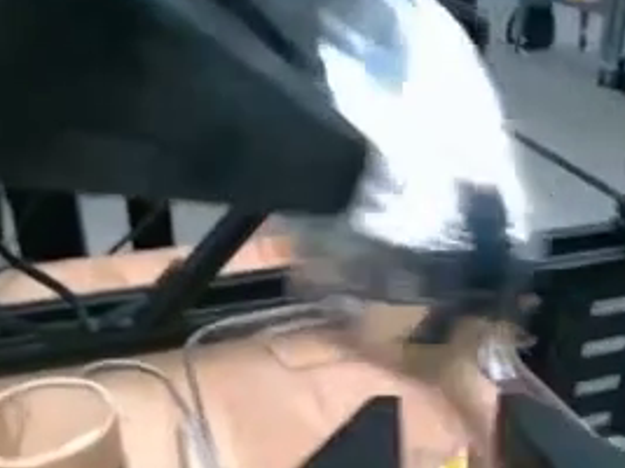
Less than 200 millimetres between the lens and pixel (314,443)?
No.

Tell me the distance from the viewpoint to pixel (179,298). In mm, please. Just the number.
551

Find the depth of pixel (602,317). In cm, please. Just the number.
65.3

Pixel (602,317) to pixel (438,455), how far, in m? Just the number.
0.282

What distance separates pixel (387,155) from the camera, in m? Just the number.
0.110

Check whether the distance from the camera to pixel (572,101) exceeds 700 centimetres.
No.

